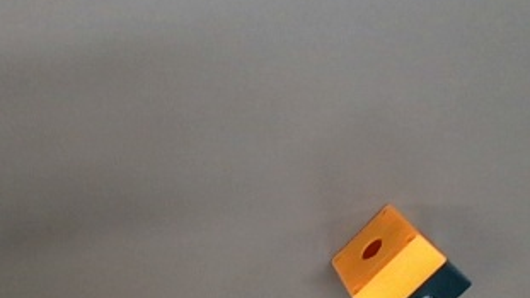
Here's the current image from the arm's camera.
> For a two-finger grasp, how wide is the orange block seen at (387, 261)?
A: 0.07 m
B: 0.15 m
A
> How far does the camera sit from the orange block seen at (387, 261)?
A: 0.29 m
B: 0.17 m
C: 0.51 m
C
